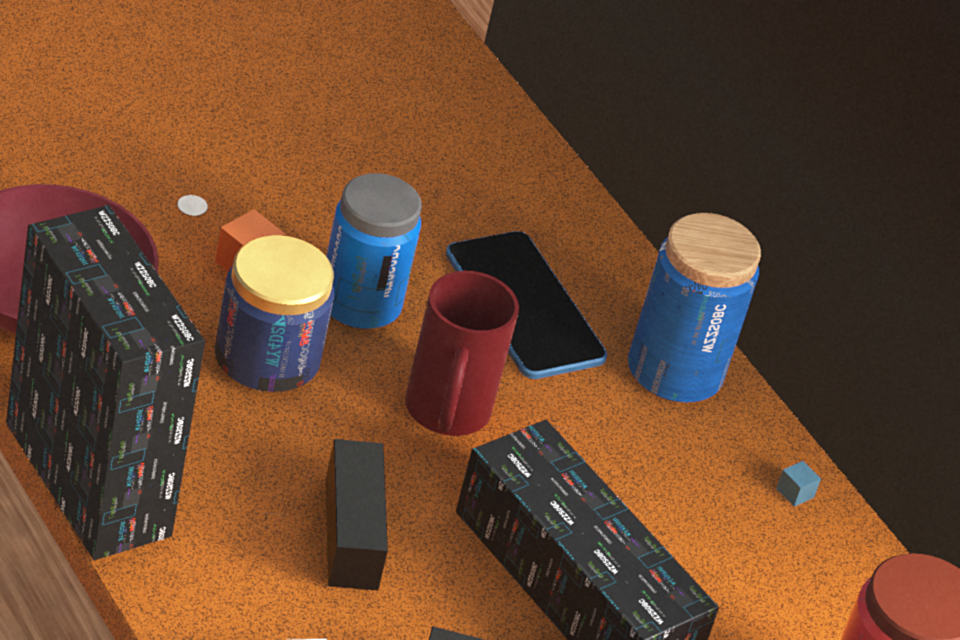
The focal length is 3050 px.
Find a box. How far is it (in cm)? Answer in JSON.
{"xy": [103, 380], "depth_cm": 205.6}
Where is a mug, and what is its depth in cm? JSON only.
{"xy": [461, 352], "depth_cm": 224.0}
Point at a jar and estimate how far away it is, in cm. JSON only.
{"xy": [275, 314], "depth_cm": 225.3}
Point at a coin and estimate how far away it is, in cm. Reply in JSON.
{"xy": [192, 206], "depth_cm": 244.3}
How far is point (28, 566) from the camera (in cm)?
321.9
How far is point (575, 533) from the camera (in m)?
2.163
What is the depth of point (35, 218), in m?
2.363
